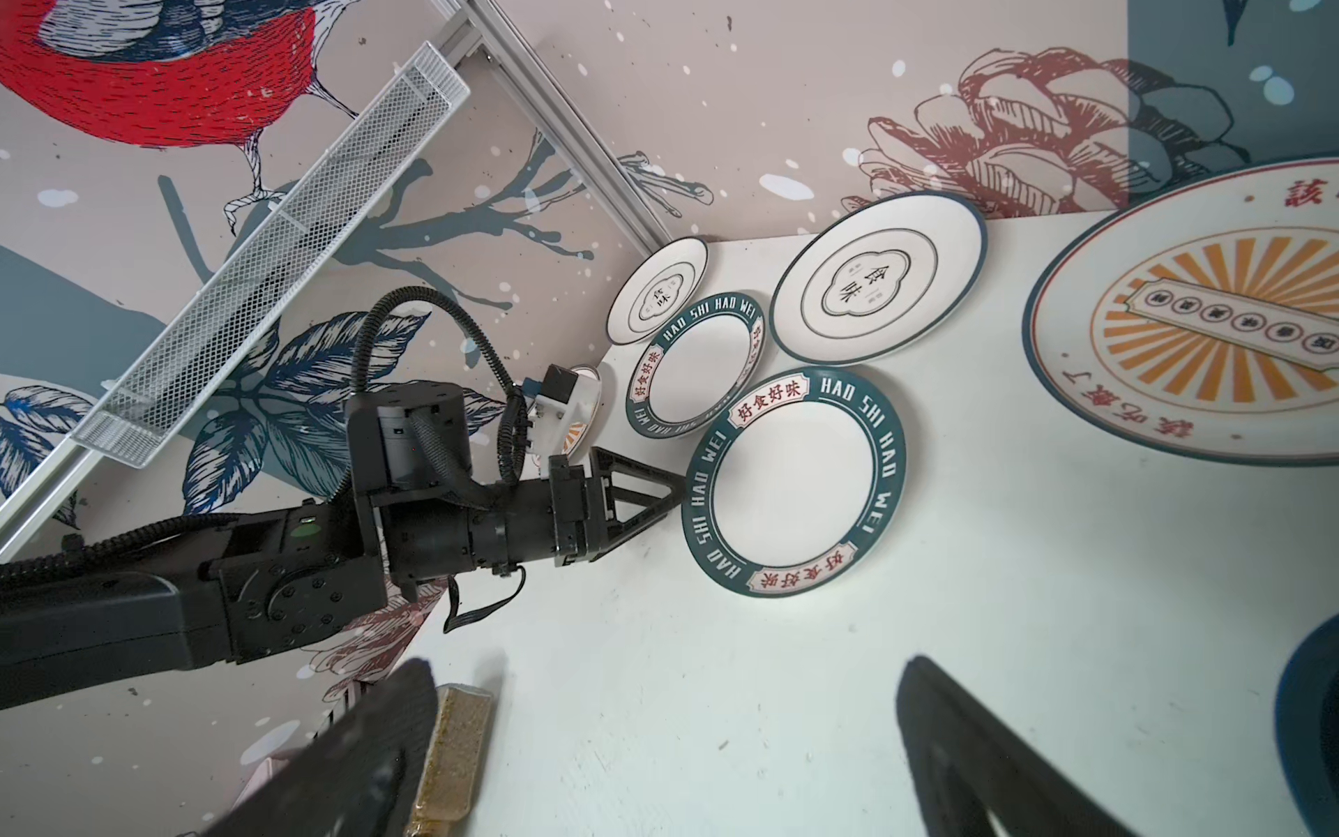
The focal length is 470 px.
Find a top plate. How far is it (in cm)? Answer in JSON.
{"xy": [1178, 318], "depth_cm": 25.7}
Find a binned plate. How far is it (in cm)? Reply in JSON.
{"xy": [881, 277], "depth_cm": 41.2}
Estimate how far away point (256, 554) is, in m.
0.26
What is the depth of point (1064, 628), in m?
0.23
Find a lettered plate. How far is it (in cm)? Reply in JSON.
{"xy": [797, 469], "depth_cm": 36.9}
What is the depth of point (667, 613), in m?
0.38
